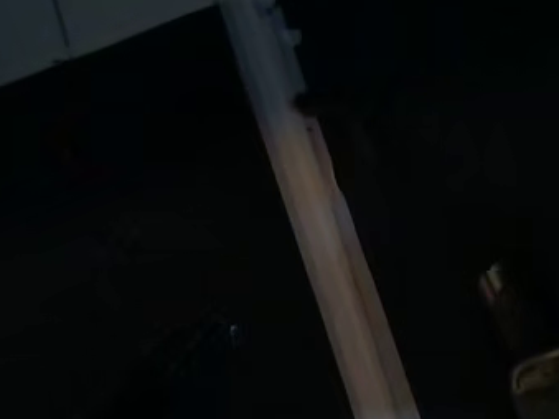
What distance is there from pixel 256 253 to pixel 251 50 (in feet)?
0.678

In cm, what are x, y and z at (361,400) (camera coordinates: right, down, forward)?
(8.5, 19.6, 67.7)

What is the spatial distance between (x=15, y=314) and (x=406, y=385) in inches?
17.16

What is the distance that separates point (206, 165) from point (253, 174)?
0.050 metres

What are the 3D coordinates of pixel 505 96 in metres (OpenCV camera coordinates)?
(0.218, -0.110, 0.633)

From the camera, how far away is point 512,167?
24.89 inches

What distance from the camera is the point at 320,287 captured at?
2.245 ft

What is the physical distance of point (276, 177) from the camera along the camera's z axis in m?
0.695

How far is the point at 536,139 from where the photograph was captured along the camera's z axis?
0.626 m

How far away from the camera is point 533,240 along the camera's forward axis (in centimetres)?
62.9

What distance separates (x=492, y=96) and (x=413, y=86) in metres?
0.078

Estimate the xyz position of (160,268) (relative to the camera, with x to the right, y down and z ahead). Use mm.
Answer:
(-124, 62, 730)

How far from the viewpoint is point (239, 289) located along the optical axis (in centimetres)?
70.8

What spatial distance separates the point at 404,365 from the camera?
2.183 ft

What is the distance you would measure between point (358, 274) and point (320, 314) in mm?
57

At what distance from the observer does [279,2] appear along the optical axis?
690mm

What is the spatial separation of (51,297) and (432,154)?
440 millimetres

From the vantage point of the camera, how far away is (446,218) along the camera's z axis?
65.0 centimetres
